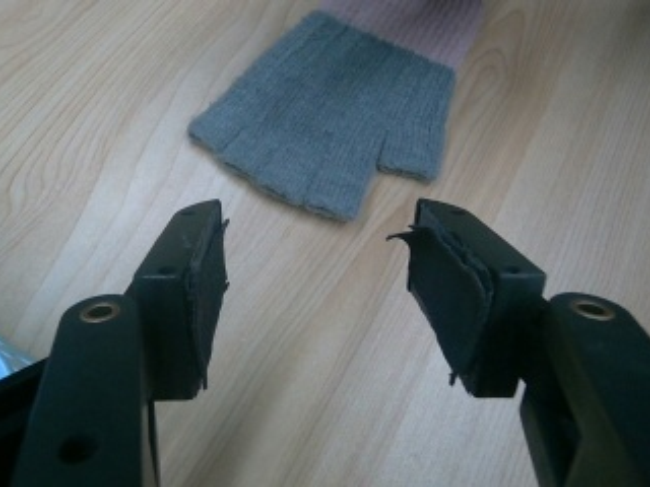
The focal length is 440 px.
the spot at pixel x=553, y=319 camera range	7.4 centimetres.
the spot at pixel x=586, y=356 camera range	6.5 centimetres.
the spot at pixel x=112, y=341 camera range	6.7 centimetres.
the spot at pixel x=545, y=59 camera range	25.8 centimetres.
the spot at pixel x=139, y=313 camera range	7.7 centimetres.
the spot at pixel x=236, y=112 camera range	21.2 centimetres.
